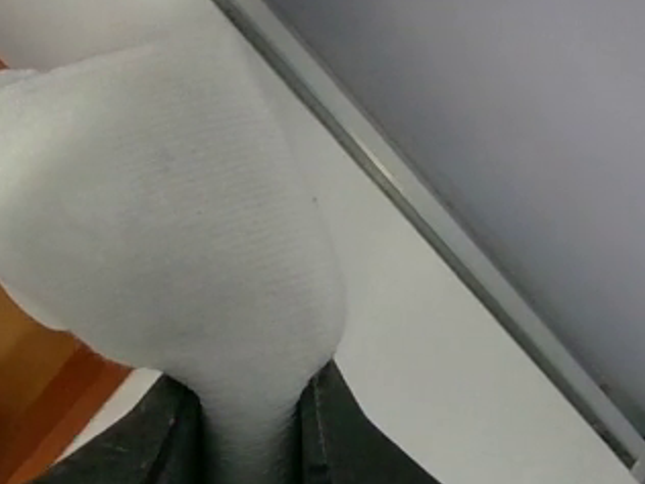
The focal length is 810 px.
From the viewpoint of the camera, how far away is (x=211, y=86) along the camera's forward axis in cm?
11.3

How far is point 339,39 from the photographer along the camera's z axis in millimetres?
310

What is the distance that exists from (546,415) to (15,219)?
0.280 metres

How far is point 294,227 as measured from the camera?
0.120 meters

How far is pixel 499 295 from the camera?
0.340m

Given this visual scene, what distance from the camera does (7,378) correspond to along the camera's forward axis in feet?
0.770

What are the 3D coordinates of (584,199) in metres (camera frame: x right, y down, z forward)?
(0.096, -0.016, 0.299)

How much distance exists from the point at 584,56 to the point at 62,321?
0.614 feet

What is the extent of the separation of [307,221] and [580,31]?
5.97 inches

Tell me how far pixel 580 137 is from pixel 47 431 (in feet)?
0.631

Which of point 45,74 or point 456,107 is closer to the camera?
point 45,74

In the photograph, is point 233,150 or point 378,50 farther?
point 378,50

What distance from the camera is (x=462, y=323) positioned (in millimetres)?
320

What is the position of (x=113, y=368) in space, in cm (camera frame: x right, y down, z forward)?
(-5.6, 3.4, 21.2)

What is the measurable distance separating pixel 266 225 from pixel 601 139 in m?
0.186

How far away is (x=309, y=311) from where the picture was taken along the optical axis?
12.1 centimetres

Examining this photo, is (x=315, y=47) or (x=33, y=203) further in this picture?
(x=315, y=47)

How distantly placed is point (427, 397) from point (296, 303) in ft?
0.663

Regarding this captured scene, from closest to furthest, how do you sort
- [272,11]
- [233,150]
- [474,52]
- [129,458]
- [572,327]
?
[129,458], [233,150], [474,52], [272,11], [572,327]

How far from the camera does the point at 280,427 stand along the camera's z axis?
0.106 meters

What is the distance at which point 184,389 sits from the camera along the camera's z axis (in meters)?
0.117

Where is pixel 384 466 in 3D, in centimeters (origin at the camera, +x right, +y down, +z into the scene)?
(0.7, 2.5, 9.0)

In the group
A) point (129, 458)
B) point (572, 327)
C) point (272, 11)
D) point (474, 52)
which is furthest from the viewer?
point (572, 327)
